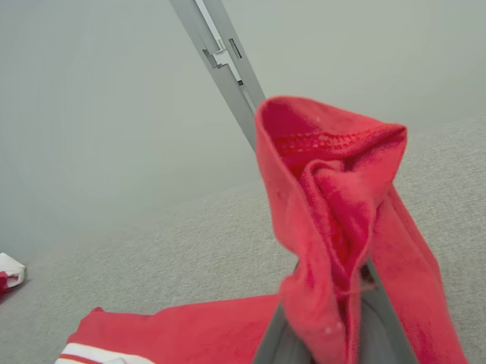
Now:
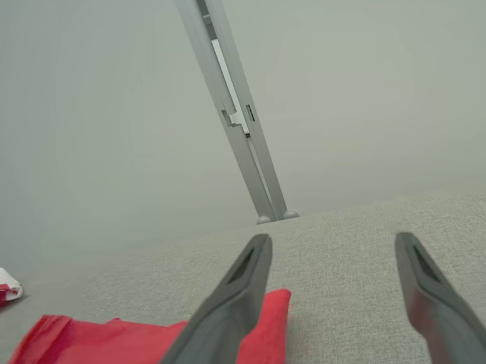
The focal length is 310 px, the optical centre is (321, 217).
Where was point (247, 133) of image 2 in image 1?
[239, 80]
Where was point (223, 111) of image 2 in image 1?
[205, 50]
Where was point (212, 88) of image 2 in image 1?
[188, 23]
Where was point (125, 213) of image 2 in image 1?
[127, 179]
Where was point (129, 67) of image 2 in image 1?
[92, 13]
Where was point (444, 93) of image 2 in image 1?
out of view
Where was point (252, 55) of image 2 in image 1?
out of view
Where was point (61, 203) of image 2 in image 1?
[61, 176]
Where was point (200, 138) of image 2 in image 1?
[186, 87]
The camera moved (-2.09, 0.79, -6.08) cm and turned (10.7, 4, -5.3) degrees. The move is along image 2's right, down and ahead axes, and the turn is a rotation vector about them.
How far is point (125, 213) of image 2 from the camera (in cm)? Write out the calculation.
In image 1: (127, 179)
Lens distortion: small
With the camera's turn undone = (127, 179) rotated by (-10.7, -4, 5.3) degrees = (100, 217)
Disparity in x = 100 - 125 = -25 px
Pixels from centre = 100 - 321 = -221 px
Depth = (focal length * move right - pixels from centre * move ahead) / disparity = (310 * (-2.09) - (-221) * (-6.08)) / (-25) = (-647.9 - 1343.68) / (-25) = -1991.58 / (-25) = 79.7 cm
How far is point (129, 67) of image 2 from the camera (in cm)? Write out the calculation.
In image 1: (92, 13)
Lens distortion: too large to triangulate
Depth by eye ~ 62.5 cm
